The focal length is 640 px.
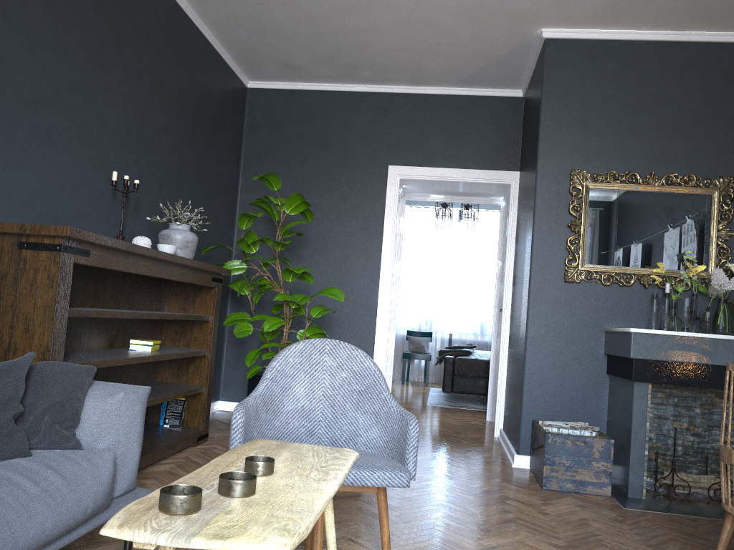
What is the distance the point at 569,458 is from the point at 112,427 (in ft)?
8.44

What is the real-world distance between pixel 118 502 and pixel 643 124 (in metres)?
3.91

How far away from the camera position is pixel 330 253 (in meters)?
5.66

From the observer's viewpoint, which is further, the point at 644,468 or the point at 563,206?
the point at 563,206

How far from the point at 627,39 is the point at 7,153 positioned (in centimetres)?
385

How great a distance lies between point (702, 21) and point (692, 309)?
1.87 meters

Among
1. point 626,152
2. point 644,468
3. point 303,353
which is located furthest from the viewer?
point 626,152

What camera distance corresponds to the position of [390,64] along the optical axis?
5208 millimetres

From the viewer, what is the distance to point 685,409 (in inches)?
162

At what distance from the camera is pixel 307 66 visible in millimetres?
5375

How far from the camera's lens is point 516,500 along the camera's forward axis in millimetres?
3384

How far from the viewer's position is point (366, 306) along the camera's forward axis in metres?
5.59

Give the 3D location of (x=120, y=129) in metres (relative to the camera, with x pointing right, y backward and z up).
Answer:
(-1.44, -3.70, 0.91)

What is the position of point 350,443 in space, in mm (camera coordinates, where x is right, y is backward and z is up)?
(-61, -2421, -604)

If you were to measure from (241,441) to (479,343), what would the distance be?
8.11 metres

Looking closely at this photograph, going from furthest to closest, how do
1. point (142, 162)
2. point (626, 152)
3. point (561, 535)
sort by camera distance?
point (626, 152), point (142, 162), point (561, 535)

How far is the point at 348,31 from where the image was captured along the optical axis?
15.3ft

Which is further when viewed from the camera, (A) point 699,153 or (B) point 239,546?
(A) point 699,153

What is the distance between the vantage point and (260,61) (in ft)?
17.6

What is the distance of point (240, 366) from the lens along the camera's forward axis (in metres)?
5.69

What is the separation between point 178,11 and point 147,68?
64 centimetres

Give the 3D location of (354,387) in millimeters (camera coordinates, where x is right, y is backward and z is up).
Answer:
(-48, -2447, -393)

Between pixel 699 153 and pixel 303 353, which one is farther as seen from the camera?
pixel 699 153
